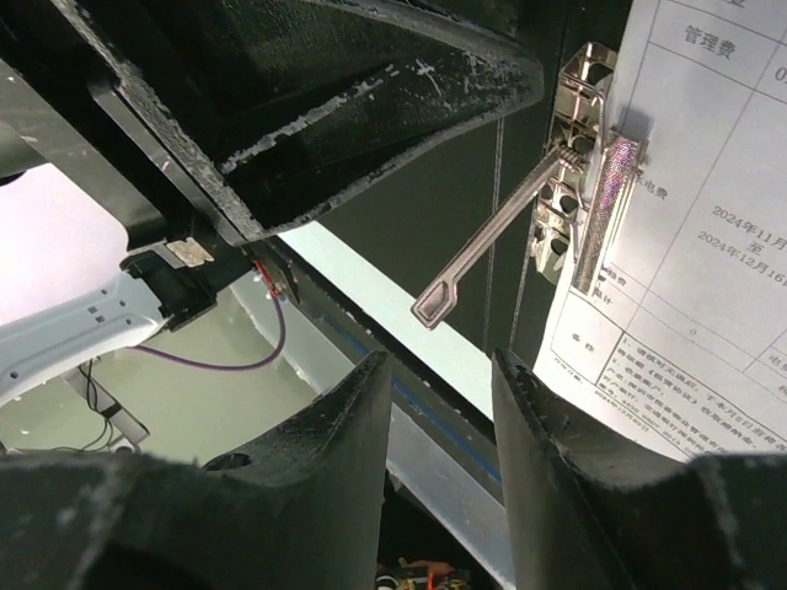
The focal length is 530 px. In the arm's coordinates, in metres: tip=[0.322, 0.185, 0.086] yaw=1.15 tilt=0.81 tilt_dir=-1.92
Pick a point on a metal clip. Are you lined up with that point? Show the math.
Metal clip: at (582, 173)
Where the gripper would land, going straight down: (587, 237)
Error right in the picture ≈ -0.007 m
Error up in the picture ≈ 0.024 m
Picture right, in the arm's axes = (cos(yaw), sin(yaw)) = (cos(1.15), sin(1.15)) = (0.408, 0.913)
Picture up, in the arm's axes = (-sin(yaw), cos(yaw)) = (-0.913, 0.408)
Move = error right × picture right + error up × picture up = -0.007 × (0.408, 0.913) + 0.024 × (-0.913, 0.408) = (-0.025, 0.003) m
New position = tip + move = (0.322, 0.185) + (-0.025, 0.003) = (0.297, 0.188) m
Length of the move = √((-0.025)² + 0.003²) = 0.025 m
Lined up (within 0.02 m)? 0.025 ≥ 0.02, so no
